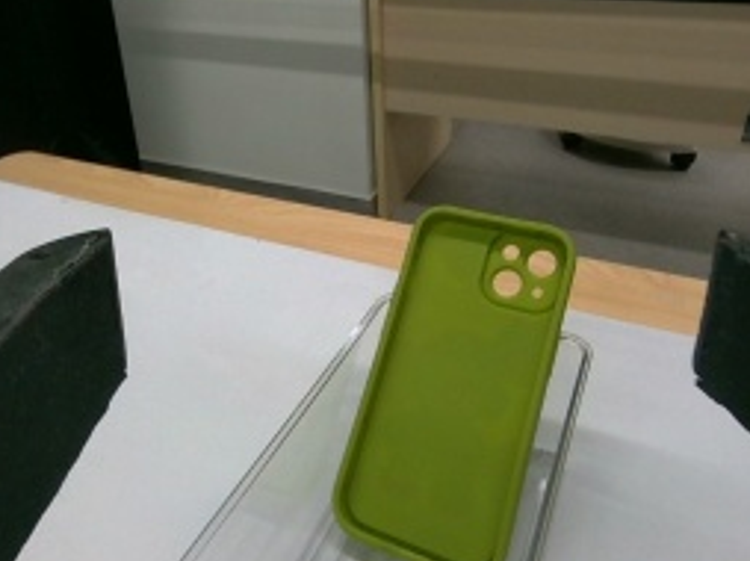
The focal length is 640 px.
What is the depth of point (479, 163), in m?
2.035
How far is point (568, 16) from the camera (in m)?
1.305
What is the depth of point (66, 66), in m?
1.563
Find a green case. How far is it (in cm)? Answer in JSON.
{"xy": [435, 459], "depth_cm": 27.3}
